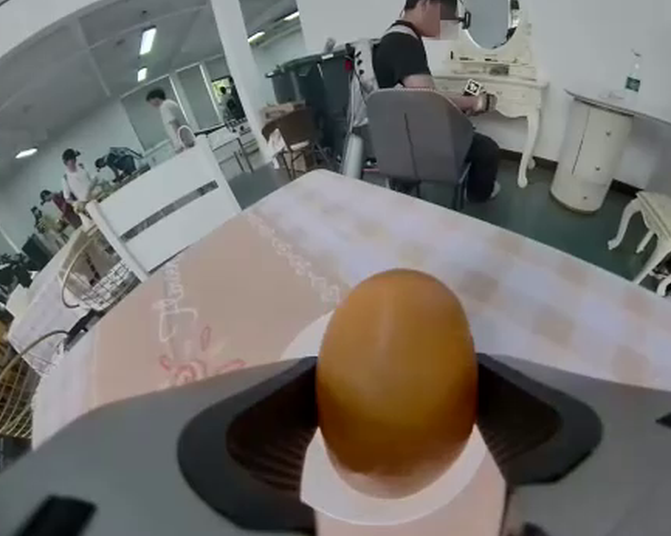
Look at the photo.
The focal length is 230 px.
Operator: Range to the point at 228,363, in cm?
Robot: around 21.0 centimeters
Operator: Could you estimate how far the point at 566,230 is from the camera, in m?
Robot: around 0.963 meters
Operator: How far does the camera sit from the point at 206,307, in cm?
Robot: around 26.6 centimeters
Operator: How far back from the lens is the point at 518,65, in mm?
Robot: around 970 millimeters
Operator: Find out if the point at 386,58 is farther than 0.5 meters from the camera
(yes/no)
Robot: yes
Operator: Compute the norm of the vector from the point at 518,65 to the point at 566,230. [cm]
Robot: around 128.2 centimeters
